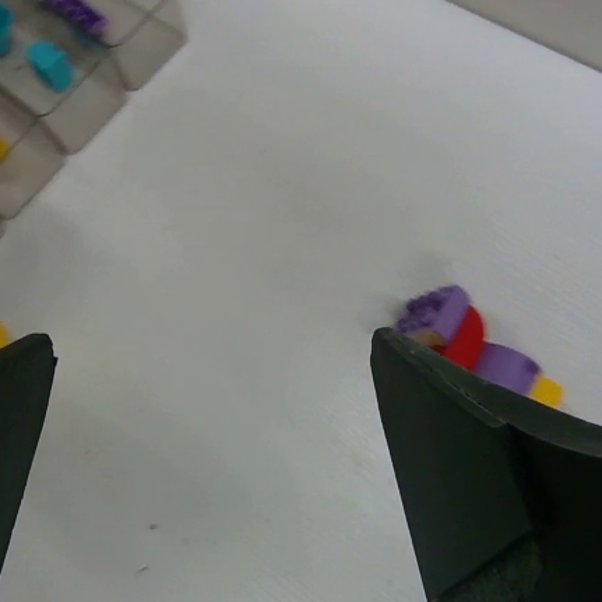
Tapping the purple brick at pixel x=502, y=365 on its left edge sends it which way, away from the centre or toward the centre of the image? Away from the centre
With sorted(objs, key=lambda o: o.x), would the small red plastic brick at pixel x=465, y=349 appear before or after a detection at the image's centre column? After
